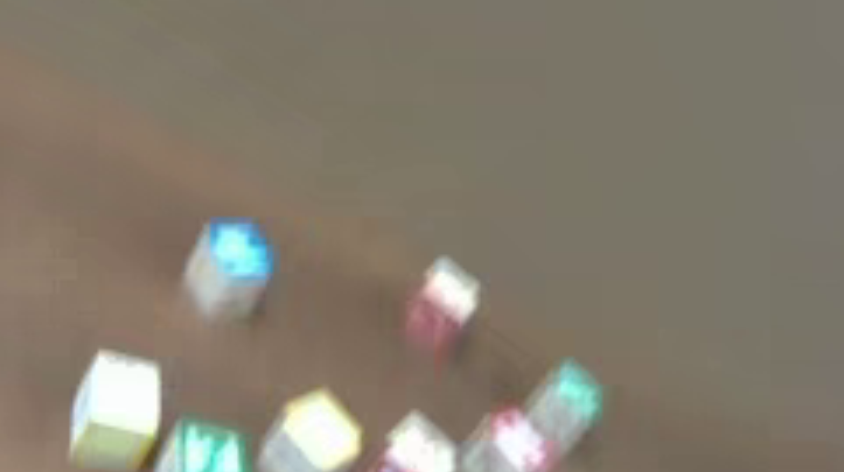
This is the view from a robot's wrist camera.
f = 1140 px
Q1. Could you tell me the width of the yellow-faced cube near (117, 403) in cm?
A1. Approx. 3.6 centimetres.

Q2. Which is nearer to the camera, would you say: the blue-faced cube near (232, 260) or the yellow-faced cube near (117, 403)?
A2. The yellow-faced cube.

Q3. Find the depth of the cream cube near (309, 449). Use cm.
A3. Approx. 50.9 centimetres.

